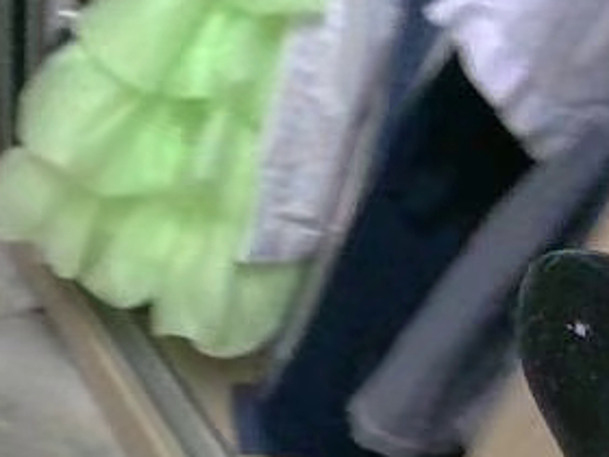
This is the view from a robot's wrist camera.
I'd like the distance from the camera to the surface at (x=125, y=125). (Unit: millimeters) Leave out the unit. 668
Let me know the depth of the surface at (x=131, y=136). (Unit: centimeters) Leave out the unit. 67.4
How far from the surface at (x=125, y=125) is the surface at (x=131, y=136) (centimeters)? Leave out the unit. 1.1
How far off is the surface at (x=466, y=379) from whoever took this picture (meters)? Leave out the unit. 0.574
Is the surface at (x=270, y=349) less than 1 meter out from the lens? Yes.
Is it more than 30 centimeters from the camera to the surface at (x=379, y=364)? Yes.
